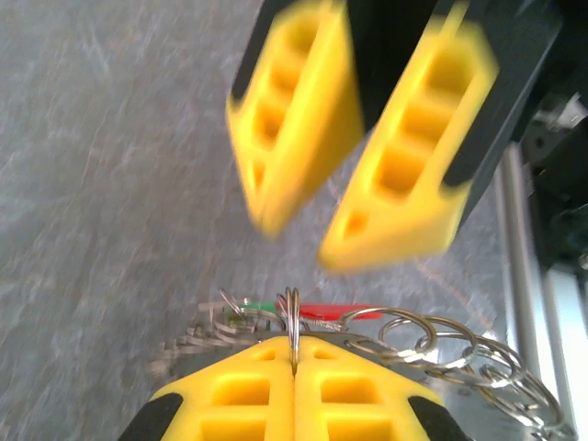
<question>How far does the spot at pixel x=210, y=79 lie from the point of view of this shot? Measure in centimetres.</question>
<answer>39.7 centimetres.</answer>
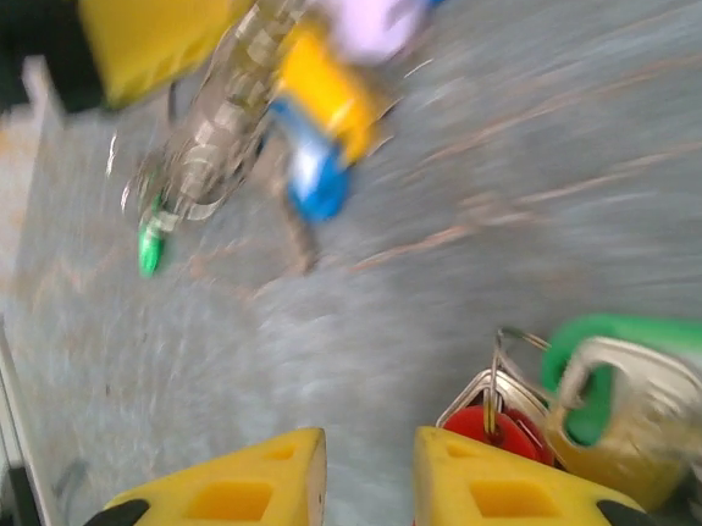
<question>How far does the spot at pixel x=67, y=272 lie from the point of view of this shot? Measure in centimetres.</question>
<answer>31.7 centimetres.</answer>
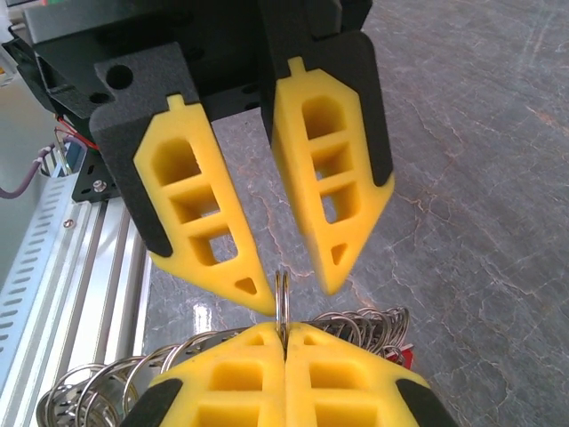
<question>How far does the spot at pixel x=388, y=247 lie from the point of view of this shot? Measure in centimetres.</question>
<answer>28.0 centimetres.</answer>
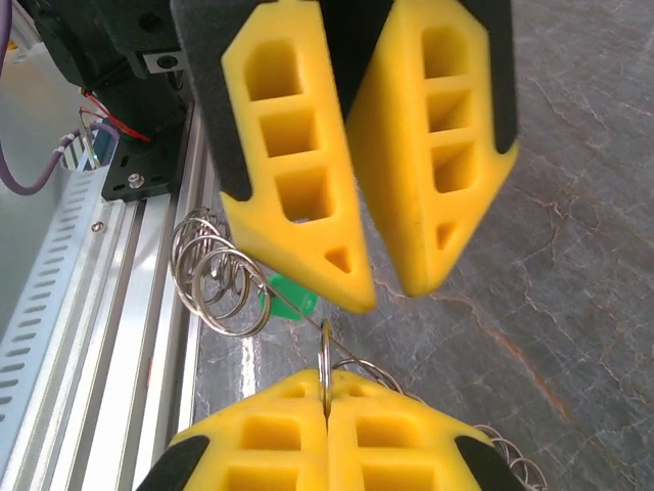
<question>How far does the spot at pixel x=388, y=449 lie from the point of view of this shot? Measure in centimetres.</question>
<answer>6.1 centimetres.</answer>
